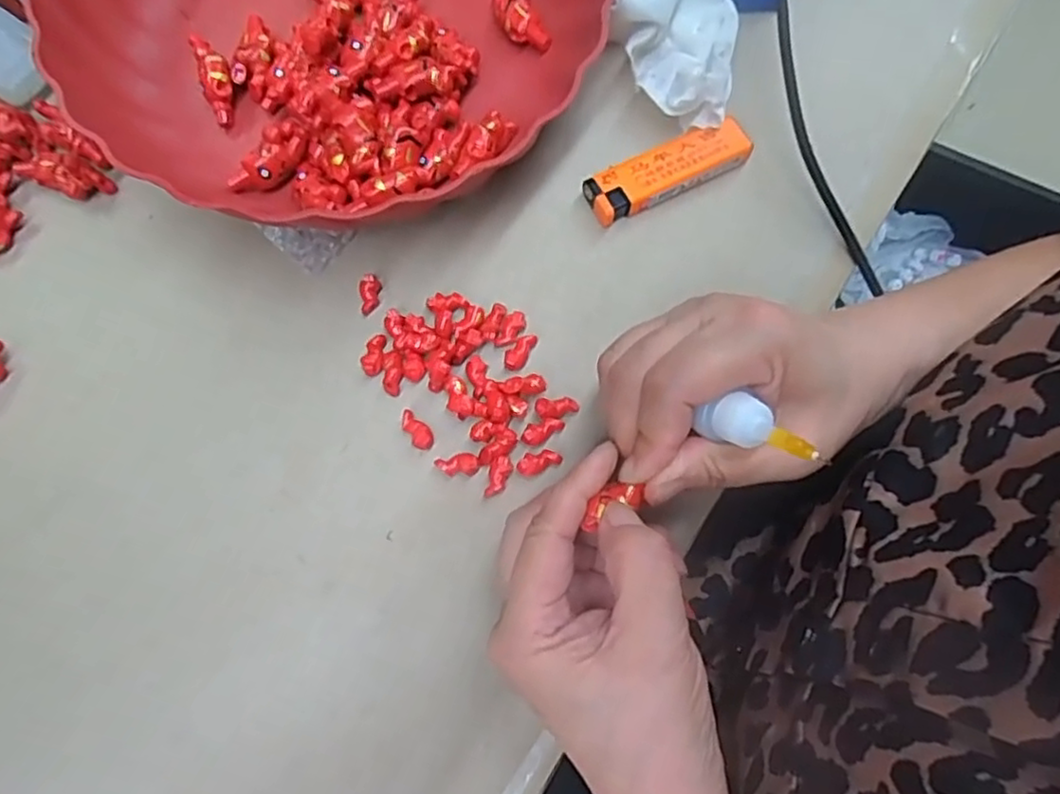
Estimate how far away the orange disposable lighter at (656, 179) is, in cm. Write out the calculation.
Endpoints: (589, 206), (746, 134)
Physical size ≈ 8.2 cm
Apparent size = √((746 − 589)² + (206 − 134)²) = 173 px
Focal length ≈ 660 px
Depth = focal length × physical size ÷ apparent size = 660 × 8.2 ÷ 173 = 31.3 cm
